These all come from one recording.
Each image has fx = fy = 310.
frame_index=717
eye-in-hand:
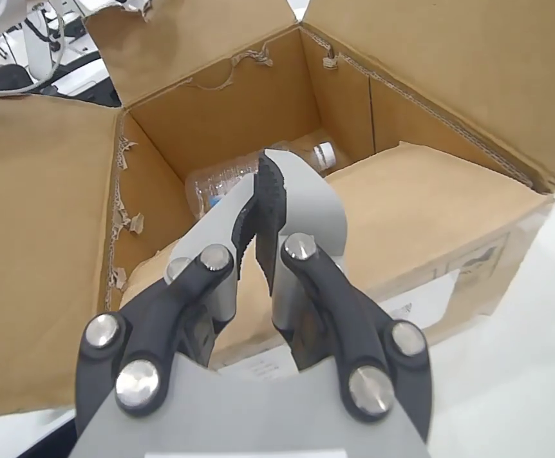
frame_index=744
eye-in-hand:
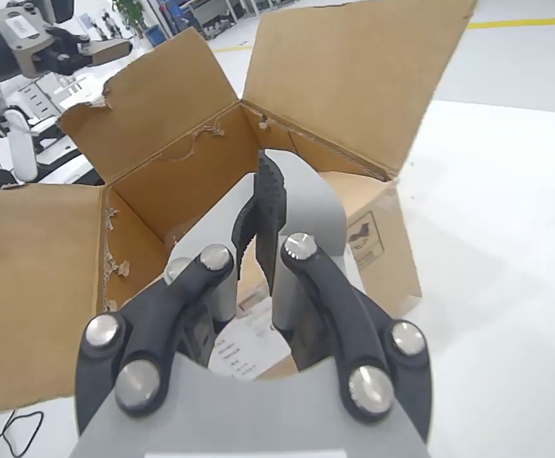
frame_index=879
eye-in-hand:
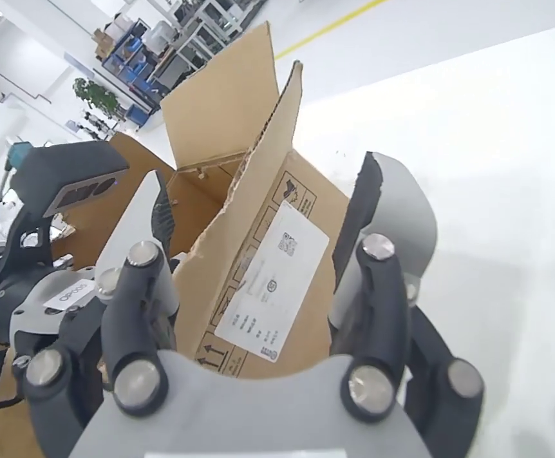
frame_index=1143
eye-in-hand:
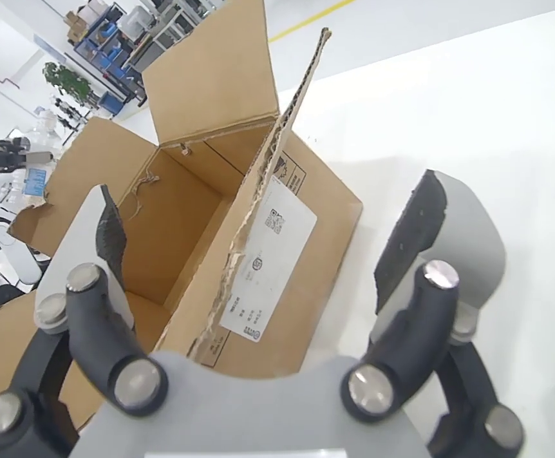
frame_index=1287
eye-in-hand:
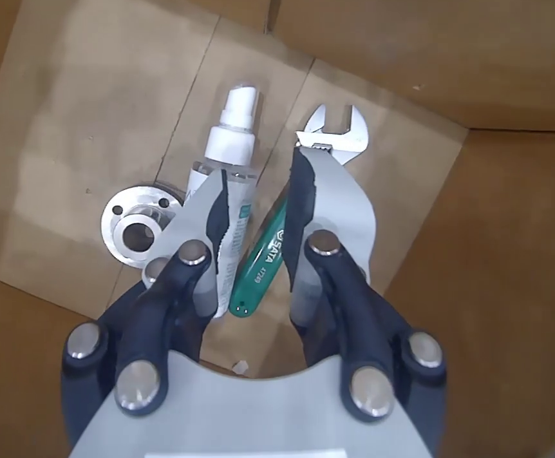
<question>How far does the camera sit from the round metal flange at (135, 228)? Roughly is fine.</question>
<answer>0.18 m.</answer>
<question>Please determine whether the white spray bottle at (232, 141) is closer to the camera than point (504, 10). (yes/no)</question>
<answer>no</answer>
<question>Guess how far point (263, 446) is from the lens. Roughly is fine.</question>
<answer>I'd say 0.06 m.</answer>
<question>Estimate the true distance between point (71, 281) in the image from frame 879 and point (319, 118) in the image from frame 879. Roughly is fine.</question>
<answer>About 0.50 m.</answer>
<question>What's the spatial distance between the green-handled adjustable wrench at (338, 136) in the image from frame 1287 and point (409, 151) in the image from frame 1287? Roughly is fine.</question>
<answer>0.05 m or so.</answer>
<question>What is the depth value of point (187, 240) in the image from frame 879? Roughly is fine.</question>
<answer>0.51 m or so.</answer>
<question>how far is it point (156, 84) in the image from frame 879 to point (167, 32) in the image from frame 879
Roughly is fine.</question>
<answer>My estimate is 1.00 m.</answer>
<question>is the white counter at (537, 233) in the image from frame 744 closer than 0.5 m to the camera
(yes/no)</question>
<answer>yes</answer>
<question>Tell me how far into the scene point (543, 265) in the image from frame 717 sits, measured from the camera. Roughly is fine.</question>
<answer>Roughly 0.27 m from the viewpoint.</answer>
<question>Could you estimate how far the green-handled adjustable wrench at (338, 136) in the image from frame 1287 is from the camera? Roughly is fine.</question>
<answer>Somewhere near 0.18 m.</answer>
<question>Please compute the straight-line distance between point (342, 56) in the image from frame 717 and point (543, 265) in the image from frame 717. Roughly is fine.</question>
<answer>Roughly 0.26 m.</answer>
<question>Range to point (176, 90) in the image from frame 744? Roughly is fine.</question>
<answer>Approximately 0.38 m.</answer>
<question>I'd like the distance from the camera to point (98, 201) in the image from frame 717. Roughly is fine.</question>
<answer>Roughly 0.23 m from the viewpoint.</answer>
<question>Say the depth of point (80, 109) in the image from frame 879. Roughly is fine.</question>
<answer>The camera is 6.36 m from point (80, 109) in the image from frame 879.</answer>
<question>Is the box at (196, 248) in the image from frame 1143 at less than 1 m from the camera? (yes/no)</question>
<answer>yes</answer>
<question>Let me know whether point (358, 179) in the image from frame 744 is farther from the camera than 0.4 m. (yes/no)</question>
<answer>no</answer>
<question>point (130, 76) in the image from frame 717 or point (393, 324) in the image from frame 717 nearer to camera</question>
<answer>Point (393, 324) in the image from frame 717.</answer>
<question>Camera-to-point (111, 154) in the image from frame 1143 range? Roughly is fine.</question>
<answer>It's roughly 0.46 m from the lens.</answer>
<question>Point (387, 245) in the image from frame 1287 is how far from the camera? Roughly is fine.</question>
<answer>The depth is 0.22 m.</answer>
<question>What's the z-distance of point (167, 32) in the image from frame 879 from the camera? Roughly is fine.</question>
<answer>I'd estimate 4.97 m.</answer>
